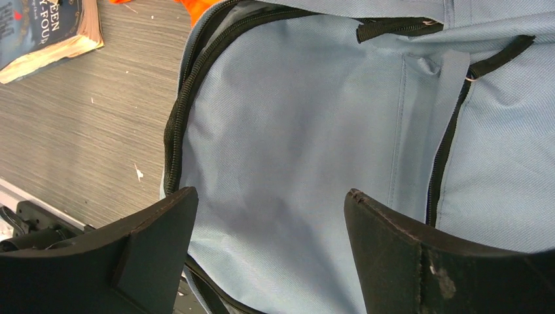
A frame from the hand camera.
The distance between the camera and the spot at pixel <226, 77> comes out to 197 mm.
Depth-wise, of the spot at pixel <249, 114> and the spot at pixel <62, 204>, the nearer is the spot at pixel <249, 114>.
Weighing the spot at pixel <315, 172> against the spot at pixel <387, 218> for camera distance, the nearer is the spot at pixel <387, 218>.
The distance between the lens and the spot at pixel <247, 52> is 203 mm.
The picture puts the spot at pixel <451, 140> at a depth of 195 mm.
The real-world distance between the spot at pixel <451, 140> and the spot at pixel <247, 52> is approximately 157 mm.
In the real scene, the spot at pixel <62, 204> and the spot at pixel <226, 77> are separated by 364 mm, point to point.
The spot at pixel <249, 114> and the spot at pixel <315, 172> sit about 73 mm from each other.
